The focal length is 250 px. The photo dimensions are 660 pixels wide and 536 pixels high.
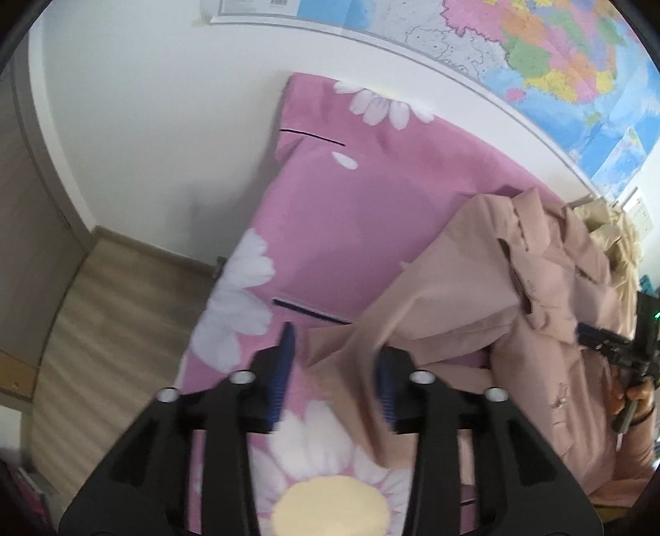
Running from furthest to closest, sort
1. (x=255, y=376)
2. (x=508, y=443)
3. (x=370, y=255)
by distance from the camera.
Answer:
(x=370, y=255) → (x=255, y=376) → (x=508, y=443)

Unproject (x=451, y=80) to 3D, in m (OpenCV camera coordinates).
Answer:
(0.178, -0.274, 0.268)

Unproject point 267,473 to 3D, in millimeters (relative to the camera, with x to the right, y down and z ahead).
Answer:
(-37, 123, 111)

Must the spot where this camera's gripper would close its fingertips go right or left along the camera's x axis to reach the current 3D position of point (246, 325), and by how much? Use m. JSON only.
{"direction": "left", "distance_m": 0.055}

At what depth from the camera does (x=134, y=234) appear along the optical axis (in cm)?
77.5

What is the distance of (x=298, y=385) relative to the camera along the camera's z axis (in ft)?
0.487

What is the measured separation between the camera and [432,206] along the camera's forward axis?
0.288 meters

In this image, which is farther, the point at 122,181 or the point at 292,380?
the point at 122,181

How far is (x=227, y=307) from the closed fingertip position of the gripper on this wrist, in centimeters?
7.8

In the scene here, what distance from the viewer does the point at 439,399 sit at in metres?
0.064

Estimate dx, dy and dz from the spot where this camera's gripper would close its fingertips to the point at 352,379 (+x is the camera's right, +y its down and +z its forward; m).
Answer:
(0.014, 0.036, 0.016)

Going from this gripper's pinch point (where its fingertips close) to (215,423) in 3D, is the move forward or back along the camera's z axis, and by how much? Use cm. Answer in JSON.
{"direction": "back", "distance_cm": 7.5}

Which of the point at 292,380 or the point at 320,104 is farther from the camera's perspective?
the point at 320,104

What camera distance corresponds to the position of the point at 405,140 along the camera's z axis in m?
0.348

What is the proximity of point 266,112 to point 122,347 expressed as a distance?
88.9 cm

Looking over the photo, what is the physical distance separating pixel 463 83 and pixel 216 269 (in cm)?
88.4

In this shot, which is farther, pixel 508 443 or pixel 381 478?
pixel 381 478

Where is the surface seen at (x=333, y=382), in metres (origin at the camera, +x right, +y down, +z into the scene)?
(0.002, 0.074, 0.150)

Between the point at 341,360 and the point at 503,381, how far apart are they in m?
0.145

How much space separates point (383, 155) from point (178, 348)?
0.841 m

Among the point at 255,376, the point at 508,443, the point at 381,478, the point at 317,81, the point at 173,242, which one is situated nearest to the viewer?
the point at 508,443

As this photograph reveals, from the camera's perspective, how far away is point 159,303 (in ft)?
2.561

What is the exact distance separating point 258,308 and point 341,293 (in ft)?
0.208

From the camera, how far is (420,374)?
0.078 m

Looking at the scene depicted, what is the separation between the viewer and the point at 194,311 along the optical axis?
2.654 ft

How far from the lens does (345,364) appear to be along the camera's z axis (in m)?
0.149

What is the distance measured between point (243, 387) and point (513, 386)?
205mm
